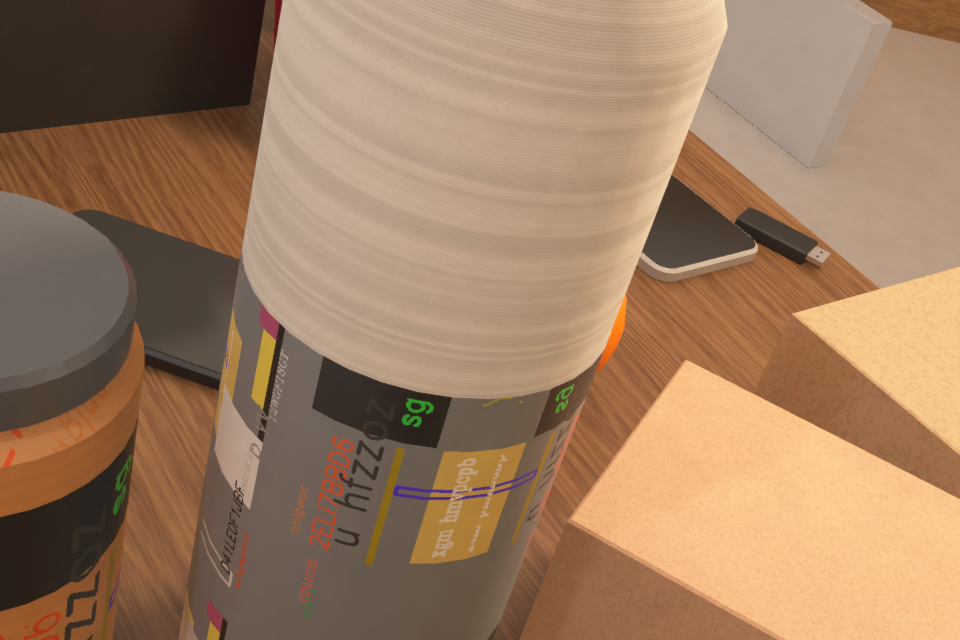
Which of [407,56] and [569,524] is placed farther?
[569,524]

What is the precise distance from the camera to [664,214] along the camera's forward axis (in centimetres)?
65.8

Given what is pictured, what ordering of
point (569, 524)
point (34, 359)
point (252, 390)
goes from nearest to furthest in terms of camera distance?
1. point (34, 359)
2. point (252, 390)
3. point (569, 524)

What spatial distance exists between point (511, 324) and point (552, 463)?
0.058 metres

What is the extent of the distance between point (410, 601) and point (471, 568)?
0.016 metres

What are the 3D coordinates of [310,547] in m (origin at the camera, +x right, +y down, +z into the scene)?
(-0.039, 0.052, 0.293)

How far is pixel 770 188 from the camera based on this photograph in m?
2.621

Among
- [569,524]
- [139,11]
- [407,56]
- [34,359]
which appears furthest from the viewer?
[139,11]

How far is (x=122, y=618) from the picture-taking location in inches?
15.30

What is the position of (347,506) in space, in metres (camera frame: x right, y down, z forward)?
(-0.029, 0.041, 0.283)

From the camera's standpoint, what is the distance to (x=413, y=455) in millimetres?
273

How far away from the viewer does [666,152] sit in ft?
0.820

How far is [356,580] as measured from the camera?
29.6 cm

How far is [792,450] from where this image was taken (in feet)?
1.269

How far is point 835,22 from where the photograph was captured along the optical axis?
8.590ft

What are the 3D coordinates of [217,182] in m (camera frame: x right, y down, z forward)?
(-0.122, -0.064, 0.594)

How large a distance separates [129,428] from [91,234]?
0.154ft

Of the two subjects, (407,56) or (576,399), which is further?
(576,399)

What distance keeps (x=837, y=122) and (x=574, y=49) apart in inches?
102.41

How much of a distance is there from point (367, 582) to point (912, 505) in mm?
176

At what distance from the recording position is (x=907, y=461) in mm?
483

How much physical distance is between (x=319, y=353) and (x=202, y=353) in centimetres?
23.0

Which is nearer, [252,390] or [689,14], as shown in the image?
[689,14]
